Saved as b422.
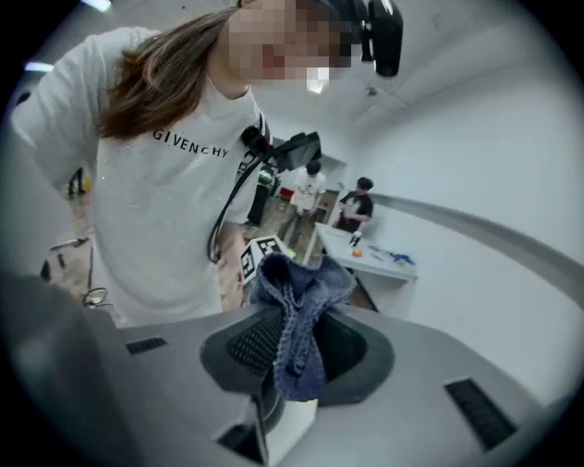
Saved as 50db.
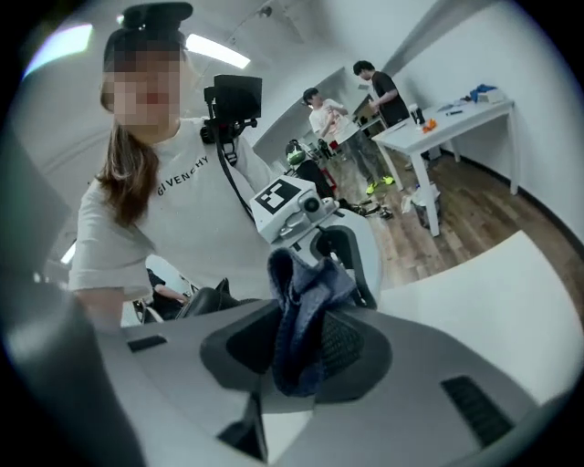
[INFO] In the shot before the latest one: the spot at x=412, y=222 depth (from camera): 1.32 metres
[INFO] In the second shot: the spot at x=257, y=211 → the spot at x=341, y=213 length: 0.11 metres
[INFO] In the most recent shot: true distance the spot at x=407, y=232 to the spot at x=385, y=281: 0.54 metres
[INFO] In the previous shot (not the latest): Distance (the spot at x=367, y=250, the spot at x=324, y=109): 3.27 metres
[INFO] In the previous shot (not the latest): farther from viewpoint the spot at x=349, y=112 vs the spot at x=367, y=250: The spot at x=349, y=112
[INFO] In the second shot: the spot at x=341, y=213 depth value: 0.15 metres
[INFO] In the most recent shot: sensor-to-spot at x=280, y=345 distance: 0.08 metres
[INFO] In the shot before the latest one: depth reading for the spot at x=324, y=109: 2.55 metres
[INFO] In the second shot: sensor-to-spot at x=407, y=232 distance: 1.12 metres
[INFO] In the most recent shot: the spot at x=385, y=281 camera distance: 0.97 metres
